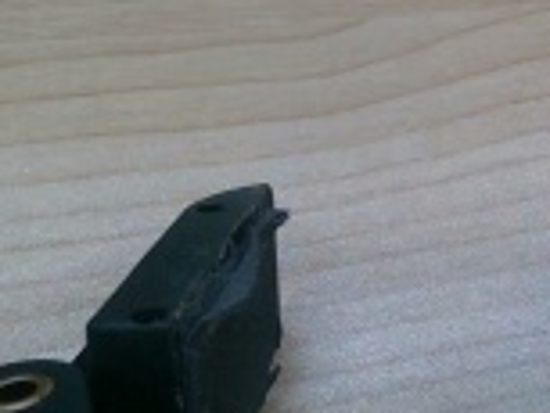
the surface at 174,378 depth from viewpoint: 67 mm.
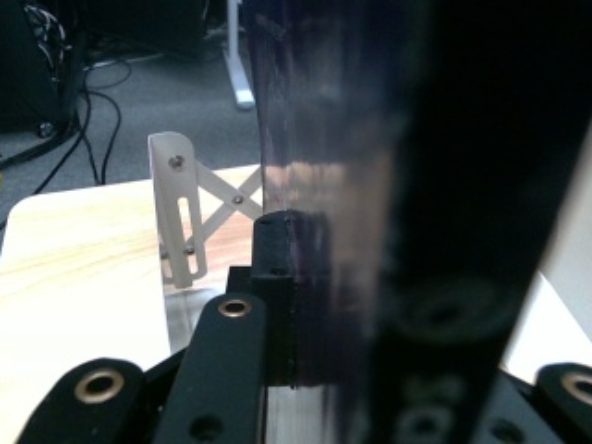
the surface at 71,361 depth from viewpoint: 295 mm.
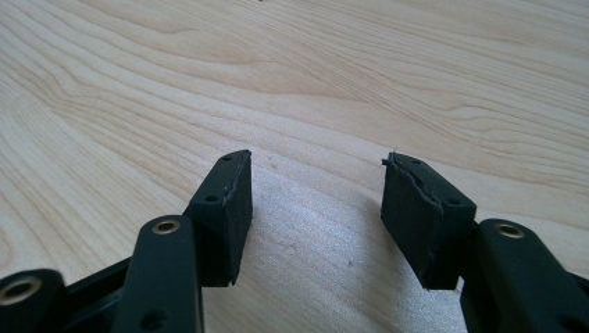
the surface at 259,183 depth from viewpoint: 116 mm.
